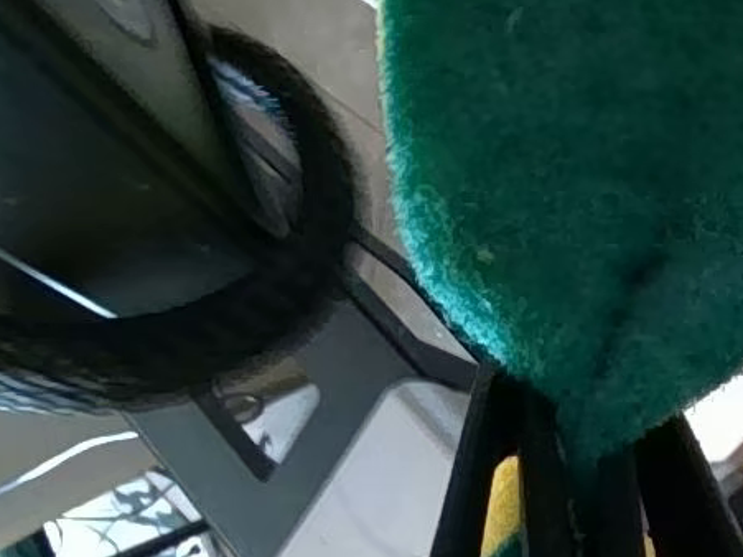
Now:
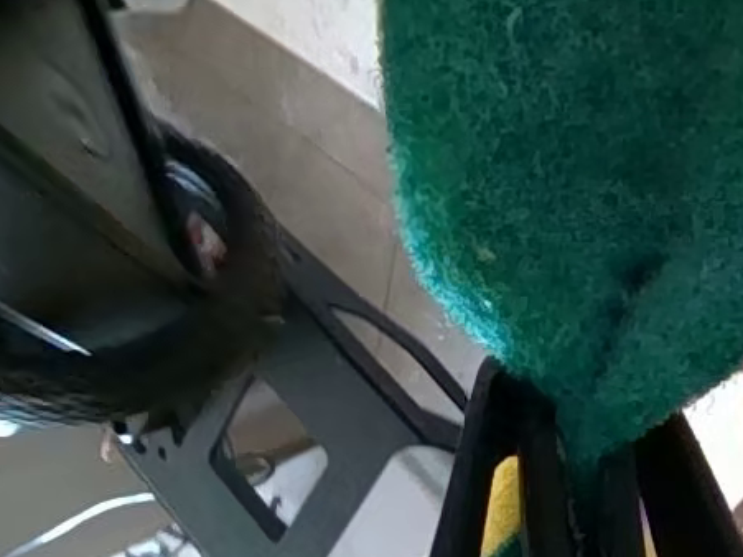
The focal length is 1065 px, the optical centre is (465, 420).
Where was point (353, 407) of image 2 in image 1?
[347, 341]
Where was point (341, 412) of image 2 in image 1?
[335, 347]
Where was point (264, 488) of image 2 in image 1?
[252, 427]
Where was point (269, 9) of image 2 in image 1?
out of view
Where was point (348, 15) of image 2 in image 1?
out of view
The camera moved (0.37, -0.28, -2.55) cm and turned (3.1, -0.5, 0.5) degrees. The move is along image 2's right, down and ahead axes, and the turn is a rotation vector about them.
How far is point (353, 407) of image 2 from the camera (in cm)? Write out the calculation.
In image 1: (347, 341)
Lens distortion: small
Corrected for the turn = (347, 341) rotated by (-3.1, 0.5, -0.5) degrees = (356, 400)
Shift in y = 400 − 407 = -7 px, too small to triangulate
Estimated depth ≈ 42.6 cm
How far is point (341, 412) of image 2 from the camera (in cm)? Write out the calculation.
In image 1: (335, 347)
Lens distortion: small
Corrected for the turn = (335, 347) rotated by (-3.1, 0.5, -0.5) degrees = (344, 406)
Shift in y = 406 − 412 = -6 px, too small to triangulate
Estimated depth ≈ 43.1 cm
